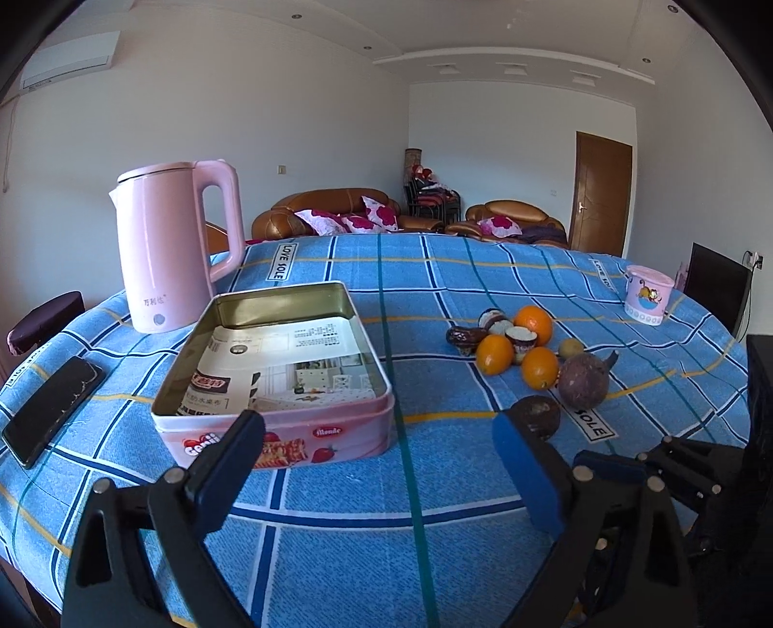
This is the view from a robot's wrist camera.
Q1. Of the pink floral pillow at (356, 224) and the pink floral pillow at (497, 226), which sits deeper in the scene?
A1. The pink floral pillow at (497, 226)

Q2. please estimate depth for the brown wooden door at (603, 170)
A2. 273.1 centimetres

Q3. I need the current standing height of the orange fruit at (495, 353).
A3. 2.7 centimetres

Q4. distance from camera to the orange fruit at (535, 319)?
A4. 27.0 centimetres

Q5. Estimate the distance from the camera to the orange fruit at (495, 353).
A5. 24.2 centimetres

